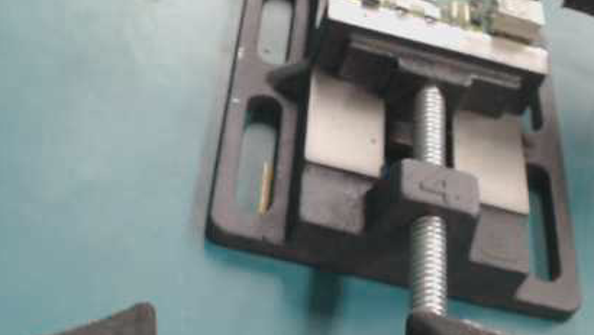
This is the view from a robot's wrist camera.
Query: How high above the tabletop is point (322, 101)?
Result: 2.8 cm.
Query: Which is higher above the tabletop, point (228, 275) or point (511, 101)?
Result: Point (511, 101).
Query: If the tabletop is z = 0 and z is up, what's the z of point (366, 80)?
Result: 3.2 cm.
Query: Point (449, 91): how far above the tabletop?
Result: 4.3 cm.
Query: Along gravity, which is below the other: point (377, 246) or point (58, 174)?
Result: Point (58, 174).
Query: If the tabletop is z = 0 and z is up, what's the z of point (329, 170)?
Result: 2.8 cm.
